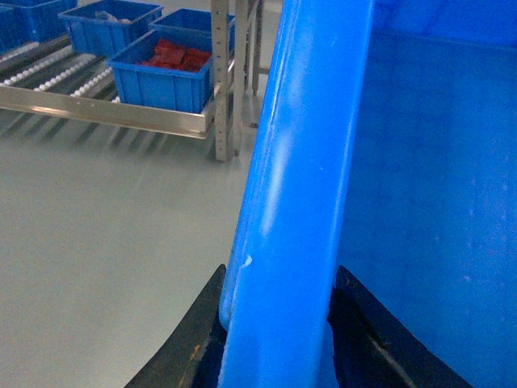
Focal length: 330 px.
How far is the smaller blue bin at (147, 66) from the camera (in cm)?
115.3
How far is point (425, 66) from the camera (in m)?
0.239
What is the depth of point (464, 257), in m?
0.211
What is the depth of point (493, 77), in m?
0.240
